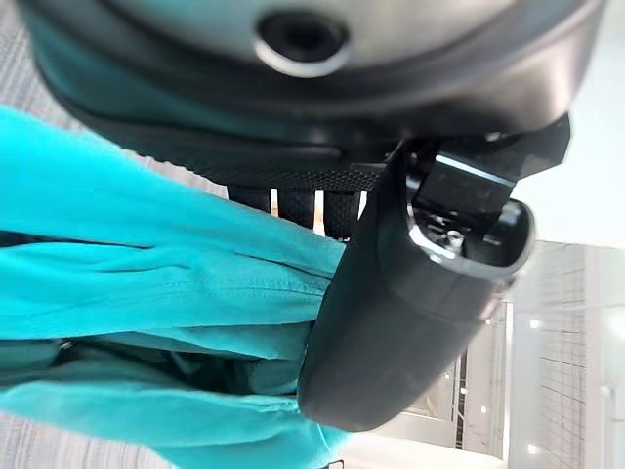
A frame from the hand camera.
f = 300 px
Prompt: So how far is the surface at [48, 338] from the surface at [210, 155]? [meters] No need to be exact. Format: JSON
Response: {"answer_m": 0.11}

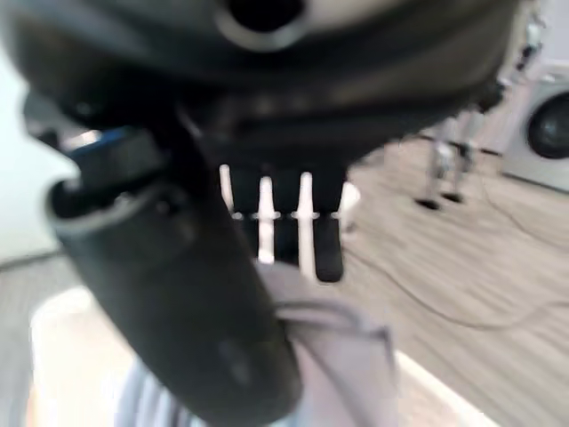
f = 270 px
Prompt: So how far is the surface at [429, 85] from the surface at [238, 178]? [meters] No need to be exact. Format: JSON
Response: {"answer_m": 0.07}

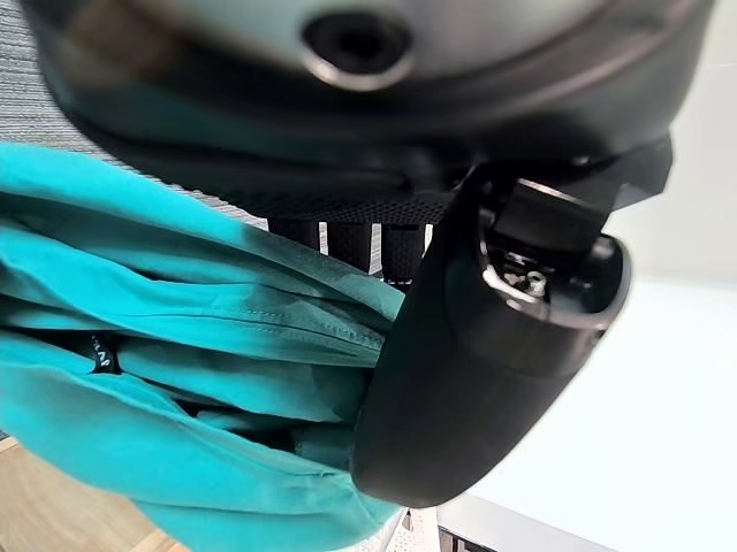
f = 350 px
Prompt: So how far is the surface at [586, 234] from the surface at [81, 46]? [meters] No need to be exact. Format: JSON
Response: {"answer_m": 0.08}

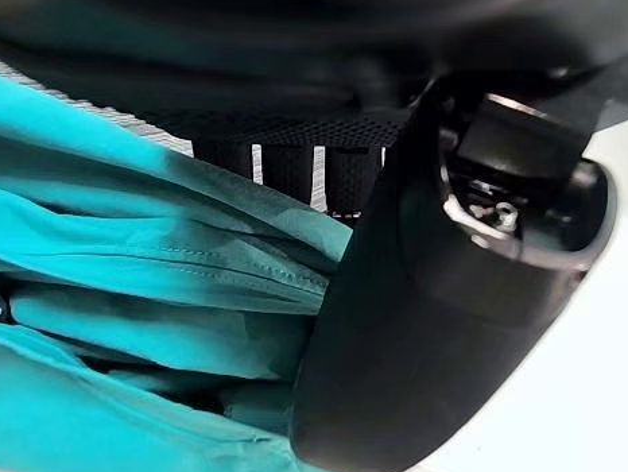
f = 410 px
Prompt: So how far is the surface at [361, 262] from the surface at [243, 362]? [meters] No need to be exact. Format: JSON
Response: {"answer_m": 0.05}

